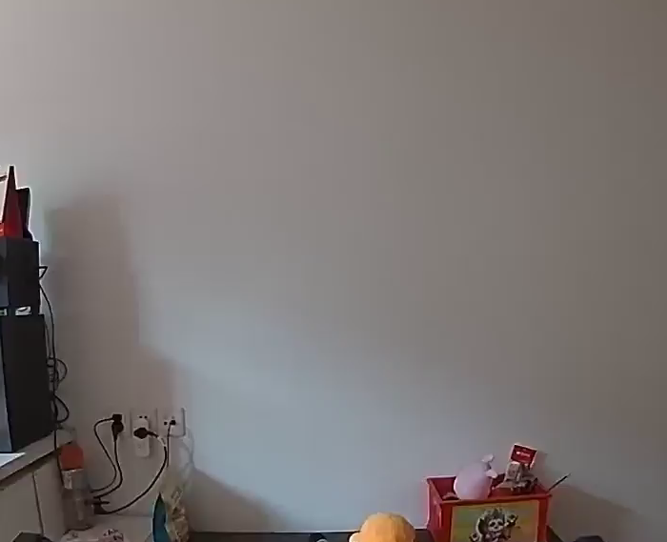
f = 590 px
Question: How far into the scene is the surface at (x=615, y=514), counting from the camera, in feet? Roughly is fine.
Answer: 6 ft

Question: Could you estimate how far the surface at (x=171, y=68) is from the camera, in feet? Roughly is fine.
Answer: 6 ft

Question: Let me know the depth of the surface at (x=254, y=175). In feet, please. Roughly is fine.
Answer: 6 ft

Question: Guess how far the surface at (x=632, y=11) is from the lens. In feet, please. Roughly is fine.
Answer: 6 ft

Question: How much is the distance from the surface at (x=123, y=220) to the surface at (x=615, y=514), in feet? Roughly is fine.
Answer: 6 ft

Question: How much distance separates the camera from the surface at (x=123, y=220), in feet? Roughly is fine.
Answer: 6 ft

Question: Between the surface at (x=532, y=63) and the surface at (x=254, y=175), what's the distance, in feet? Roughly is fine.
Answer: 3 ft

